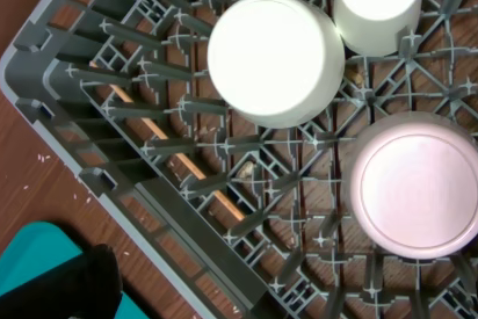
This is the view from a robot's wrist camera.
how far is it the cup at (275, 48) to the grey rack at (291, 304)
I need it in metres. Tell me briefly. The distance of the cup at (275, 48) from the grey rack at (291, 304) is about 0.252 m.
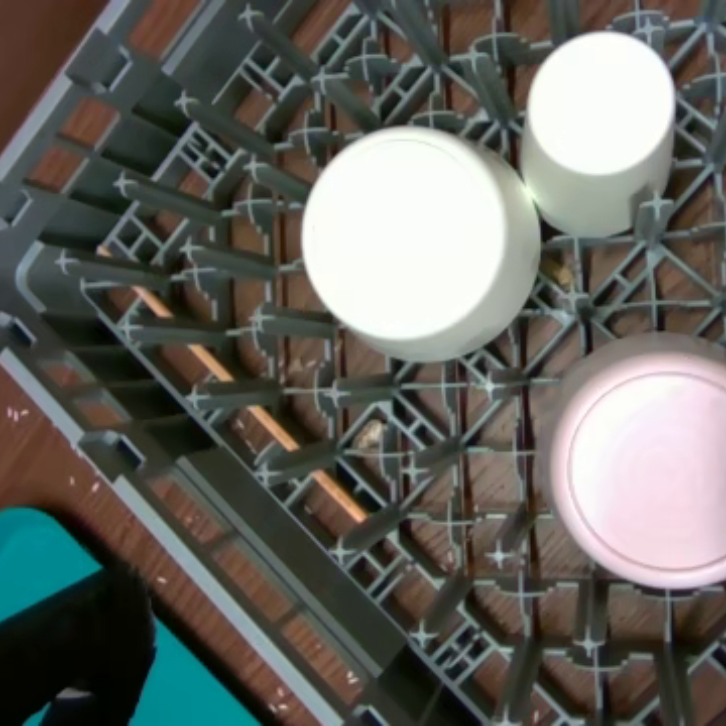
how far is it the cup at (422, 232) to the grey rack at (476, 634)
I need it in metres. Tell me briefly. The distance of the cup at (422, 232) from the grey rack at (476, 634) is about 0.228 m.
